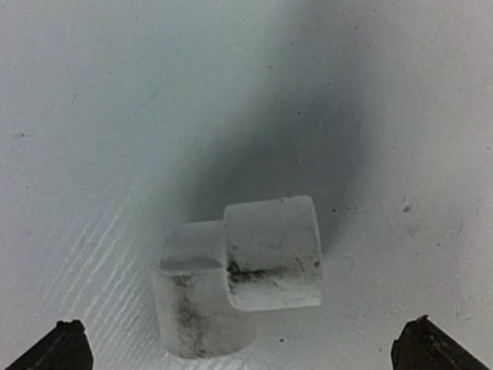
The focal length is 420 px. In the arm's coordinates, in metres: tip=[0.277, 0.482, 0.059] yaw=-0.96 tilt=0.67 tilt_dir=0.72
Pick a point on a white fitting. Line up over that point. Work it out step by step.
White fitting: pixel (248, 262)
Going straight down, the gripper lands at: (257, 319)
Offset right in the picture ≈ -0.002 m
Offset up in the picture ≈ 0.020 m
Picture right, in the arm's axes = (cos(yaw), sin(yaw)) = (cos(-0.96), sin(-0.96)) = (0.574, -0.819)
Picture up, in the arm's axes = (-sin(yaw), cos(yaw)) = (0.819, 0.574)
Move = offset right * picture right + offset up * picture up = -0.002 * (0.574, -0.819) + 0.020 * (0.819, 0.574) = (0.015, 0.013) m
Goal = tip + move = (0.277, 0.482) + (0.015, 0.013) = (0.292, 0.495) m
Distance to move = sqrt(0.015^2 + 0.013^2) = 0.01985 m
Lined up already (within 0.02 m)? 0.01985 < 0.02, so yes
